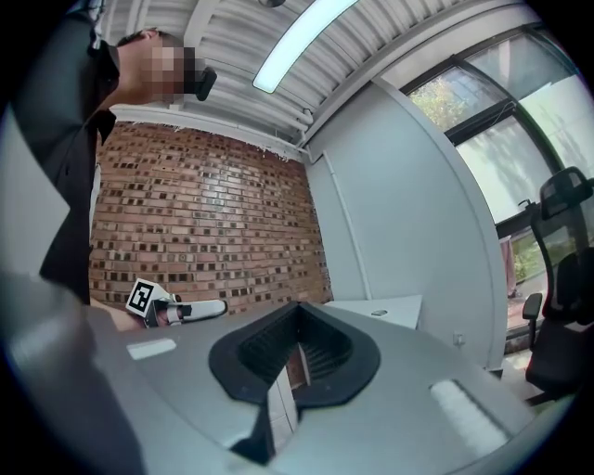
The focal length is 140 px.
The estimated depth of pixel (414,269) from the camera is 78 cm.
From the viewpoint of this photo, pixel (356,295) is 112 cm away.
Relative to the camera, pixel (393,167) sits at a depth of 92 cm.
